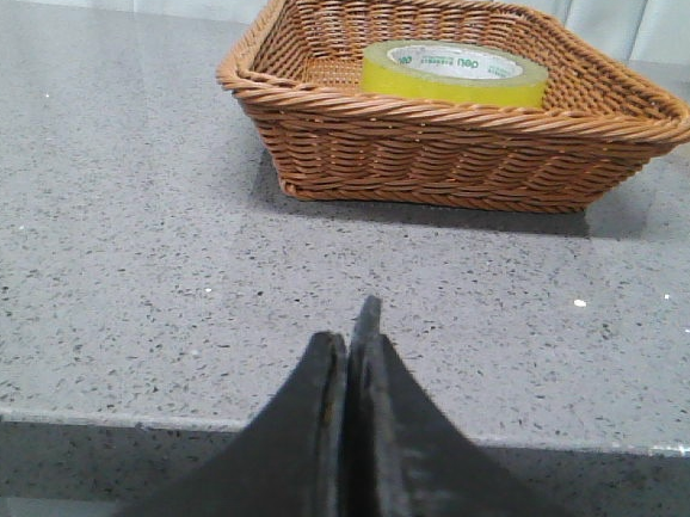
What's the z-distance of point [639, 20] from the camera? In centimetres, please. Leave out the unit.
72.8
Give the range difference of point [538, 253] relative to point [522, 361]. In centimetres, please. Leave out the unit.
7.0
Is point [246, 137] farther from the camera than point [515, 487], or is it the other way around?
point [246, 137]
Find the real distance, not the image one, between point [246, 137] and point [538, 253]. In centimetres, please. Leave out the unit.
20.6
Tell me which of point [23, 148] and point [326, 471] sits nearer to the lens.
point [326, 471]
